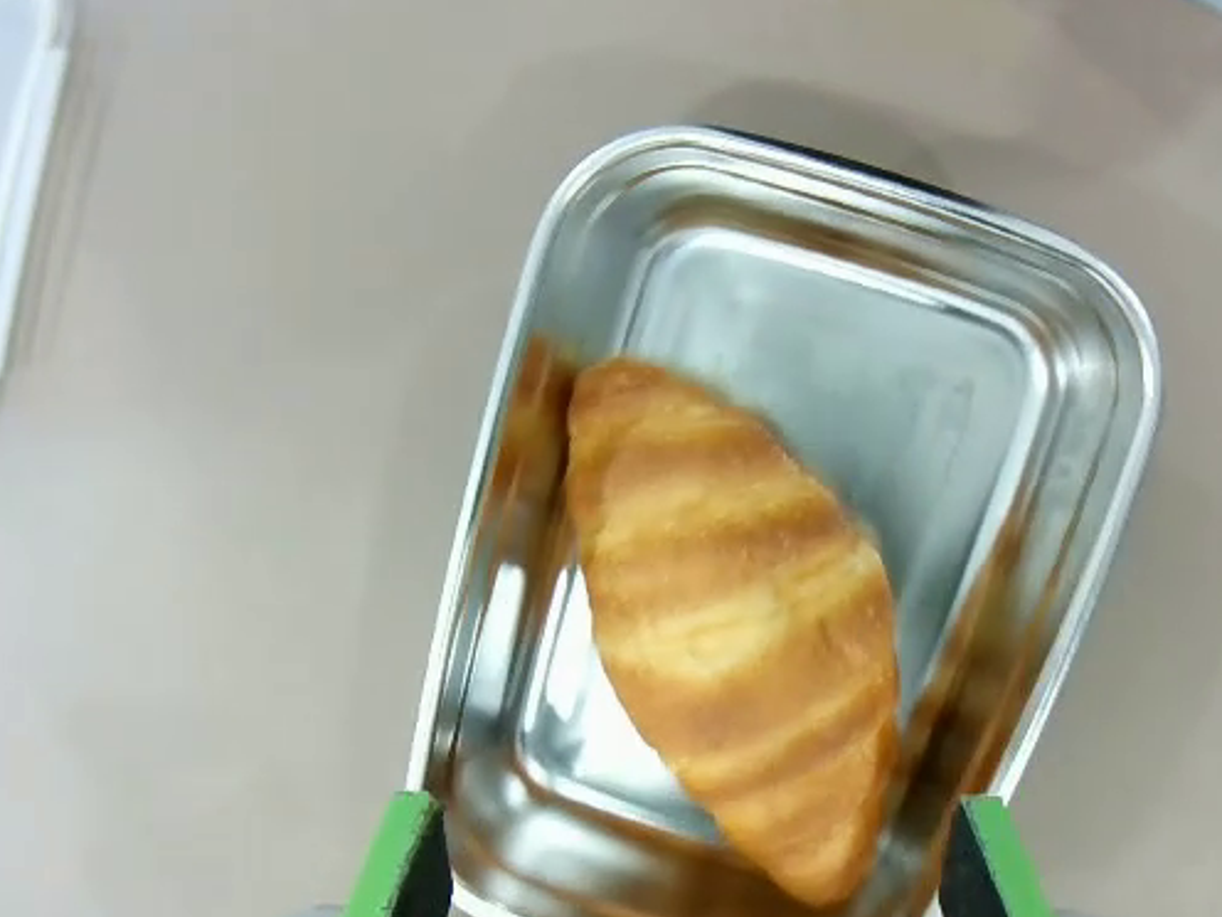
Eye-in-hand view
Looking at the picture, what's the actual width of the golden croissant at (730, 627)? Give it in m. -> 0.065 meters
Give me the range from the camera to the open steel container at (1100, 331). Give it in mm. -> 166 millimeters
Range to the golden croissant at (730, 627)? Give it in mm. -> 183 millimeters
